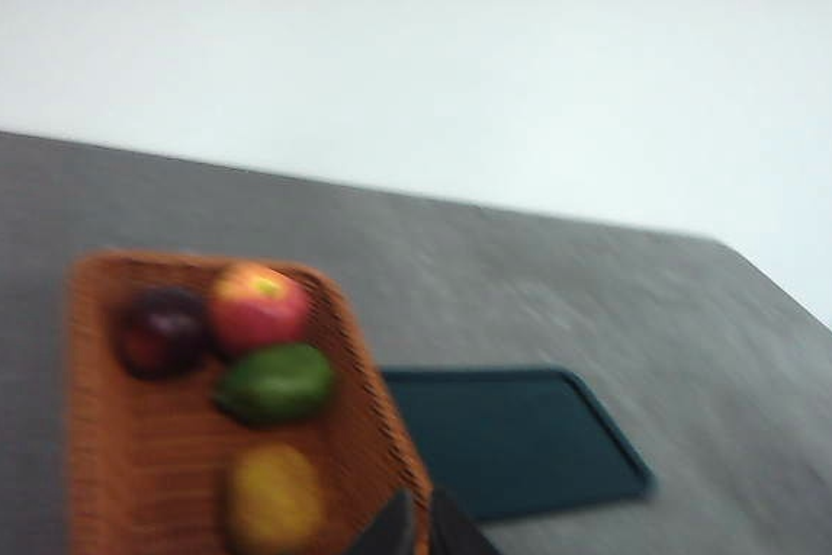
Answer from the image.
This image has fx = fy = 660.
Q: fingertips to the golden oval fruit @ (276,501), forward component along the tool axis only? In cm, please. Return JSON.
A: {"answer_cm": 21.1}
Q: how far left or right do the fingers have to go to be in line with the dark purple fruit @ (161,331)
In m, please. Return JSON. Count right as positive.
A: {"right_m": -0.173}
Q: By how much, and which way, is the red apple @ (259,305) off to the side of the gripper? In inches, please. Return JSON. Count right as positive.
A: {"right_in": -4.6}
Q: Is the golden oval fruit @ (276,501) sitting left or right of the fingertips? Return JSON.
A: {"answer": "left"}
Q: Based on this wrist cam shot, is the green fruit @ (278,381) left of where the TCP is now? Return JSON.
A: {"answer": true}
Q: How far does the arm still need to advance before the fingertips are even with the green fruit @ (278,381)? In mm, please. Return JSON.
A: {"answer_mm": 301}
